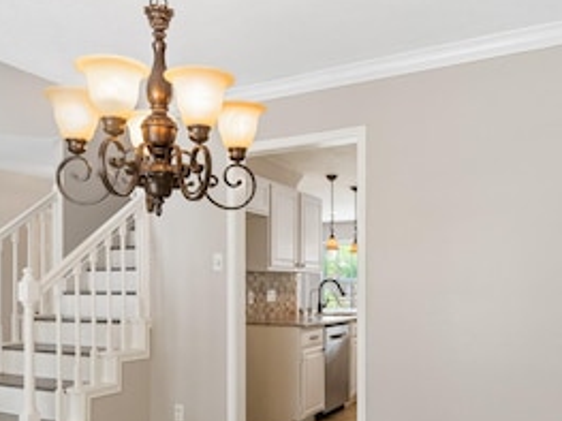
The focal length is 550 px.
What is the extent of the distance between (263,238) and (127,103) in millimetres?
3339

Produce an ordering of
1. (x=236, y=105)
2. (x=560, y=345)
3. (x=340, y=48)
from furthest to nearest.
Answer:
(x=340, y=48) → (x=560, y=345) → (x=236, y=105)

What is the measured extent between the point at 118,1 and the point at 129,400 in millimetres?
2383

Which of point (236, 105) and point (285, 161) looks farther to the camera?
point (285, 161)

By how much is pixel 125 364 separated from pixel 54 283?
0.70m

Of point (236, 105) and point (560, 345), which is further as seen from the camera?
point (560, 345)

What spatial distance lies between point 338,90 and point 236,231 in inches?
42.0

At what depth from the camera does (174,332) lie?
3.69 meters

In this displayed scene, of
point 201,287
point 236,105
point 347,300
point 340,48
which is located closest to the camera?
point 236,105

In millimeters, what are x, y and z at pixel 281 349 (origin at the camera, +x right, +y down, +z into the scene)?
(4, 1183, 4485)

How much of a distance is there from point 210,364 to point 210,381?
0.37 feet

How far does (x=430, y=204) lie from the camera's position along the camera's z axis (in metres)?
2.95

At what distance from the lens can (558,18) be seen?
2.68 meters

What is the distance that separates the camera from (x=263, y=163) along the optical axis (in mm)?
5096

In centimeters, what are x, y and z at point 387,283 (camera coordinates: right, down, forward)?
(59, 42, 300)

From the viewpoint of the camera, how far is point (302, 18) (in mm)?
2750

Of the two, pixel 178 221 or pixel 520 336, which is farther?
pixel 178 221

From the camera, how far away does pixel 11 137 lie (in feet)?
14.8

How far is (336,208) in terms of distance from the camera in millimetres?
8050

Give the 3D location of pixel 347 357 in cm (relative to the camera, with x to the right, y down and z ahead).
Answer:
(67, 150, 535)

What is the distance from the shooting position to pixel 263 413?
4546 millimetres

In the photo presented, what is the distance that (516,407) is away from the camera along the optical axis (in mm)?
2597

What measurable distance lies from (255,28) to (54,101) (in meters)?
1.23
